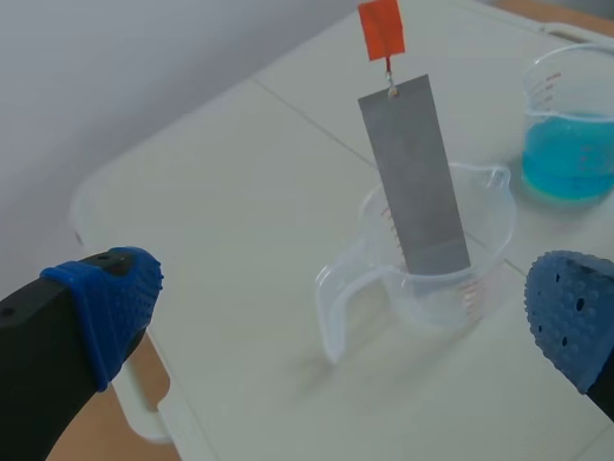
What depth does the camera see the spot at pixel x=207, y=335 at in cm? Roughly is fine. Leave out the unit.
37

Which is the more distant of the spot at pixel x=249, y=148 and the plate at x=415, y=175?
spot at pixel x=249, y=148

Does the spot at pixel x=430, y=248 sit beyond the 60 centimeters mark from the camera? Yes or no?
no

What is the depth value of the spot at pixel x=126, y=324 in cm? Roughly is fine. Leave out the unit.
10

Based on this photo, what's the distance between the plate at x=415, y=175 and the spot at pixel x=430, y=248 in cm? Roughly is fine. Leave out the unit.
5

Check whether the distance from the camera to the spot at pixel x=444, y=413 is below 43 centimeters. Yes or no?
yes

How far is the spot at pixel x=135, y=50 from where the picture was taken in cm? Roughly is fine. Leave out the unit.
64

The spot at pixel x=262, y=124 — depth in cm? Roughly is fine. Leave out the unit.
54

